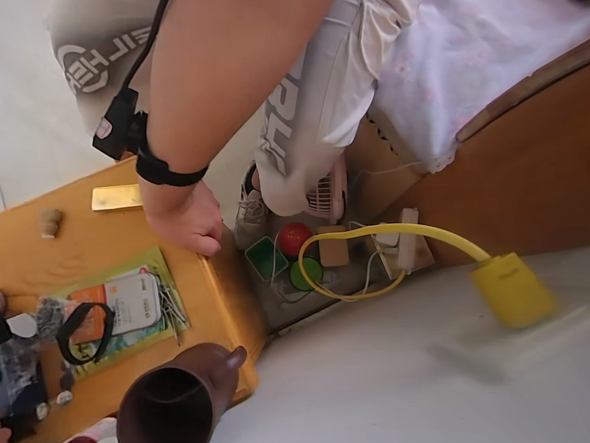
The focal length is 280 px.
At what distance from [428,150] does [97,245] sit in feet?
1.55

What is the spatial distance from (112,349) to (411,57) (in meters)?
0.59

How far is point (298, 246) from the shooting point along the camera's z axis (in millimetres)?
666

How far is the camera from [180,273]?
370 millimetres

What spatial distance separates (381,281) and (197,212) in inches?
19.65

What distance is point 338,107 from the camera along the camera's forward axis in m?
0.38

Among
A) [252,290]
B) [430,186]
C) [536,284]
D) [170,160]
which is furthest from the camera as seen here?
[252,290]

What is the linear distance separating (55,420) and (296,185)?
431 mm

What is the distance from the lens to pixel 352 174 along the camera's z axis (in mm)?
729

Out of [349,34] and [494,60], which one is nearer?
[349,34]

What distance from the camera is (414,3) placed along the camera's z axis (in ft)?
1.36

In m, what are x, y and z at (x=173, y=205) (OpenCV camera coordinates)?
(-0.143, -0.018, 0.330)

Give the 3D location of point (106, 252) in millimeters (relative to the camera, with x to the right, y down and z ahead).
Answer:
(-251, 42, 374)

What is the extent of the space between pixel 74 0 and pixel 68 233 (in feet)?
1.21

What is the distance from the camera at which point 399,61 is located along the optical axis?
0.45m

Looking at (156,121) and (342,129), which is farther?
(342,129)

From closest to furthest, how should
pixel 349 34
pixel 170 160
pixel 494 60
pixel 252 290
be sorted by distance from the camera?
pixel 170 160 → pixel 349 34 → pixel 494 60 → pixel 252 290

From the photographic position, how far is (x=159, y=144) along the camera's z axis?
0.27 meters

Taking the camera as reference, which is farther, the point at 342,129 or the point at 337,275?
the point at 337,275

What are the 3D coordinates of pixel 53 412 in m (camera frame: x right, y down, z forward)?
(-0.289, 0.230, 0.336)

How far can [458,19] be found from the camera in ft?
1.62

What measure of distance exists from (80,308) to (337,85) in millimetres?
419

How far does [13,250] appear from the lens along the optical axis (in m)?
0.38
